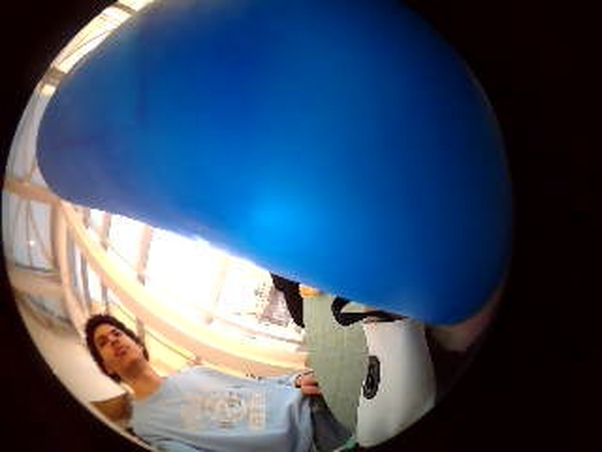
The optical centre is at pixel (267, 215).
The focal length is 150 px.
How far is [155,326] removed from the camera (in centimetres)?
99.0

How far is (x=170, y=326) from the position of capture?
1.02 metres

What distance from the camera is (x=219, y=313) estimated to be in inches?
59.82

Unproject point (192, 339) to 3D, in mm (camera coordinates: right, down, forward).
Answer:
(-701, 1174, 1002)

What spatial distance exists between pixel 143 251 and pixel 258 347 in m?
1.84

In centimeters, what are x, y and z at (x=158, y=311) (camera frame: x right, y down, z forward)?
(-111.1, 98.6, 109.2)

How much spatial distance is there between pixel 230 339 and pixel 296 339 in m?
0.87

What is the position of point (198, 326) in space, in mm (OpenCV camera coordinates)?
(-701, 1136, 1168)

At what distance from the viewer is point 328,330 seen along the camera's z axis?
22.7 cm

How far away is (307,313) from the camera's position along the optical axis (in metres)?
0.34

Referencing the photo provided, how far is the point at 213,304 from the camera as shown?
1.51 metres

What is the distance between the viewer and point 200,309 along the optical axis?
1477mm

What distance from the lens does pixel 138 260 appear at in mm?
1544

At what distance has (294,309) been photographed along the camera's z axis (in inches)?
29.60
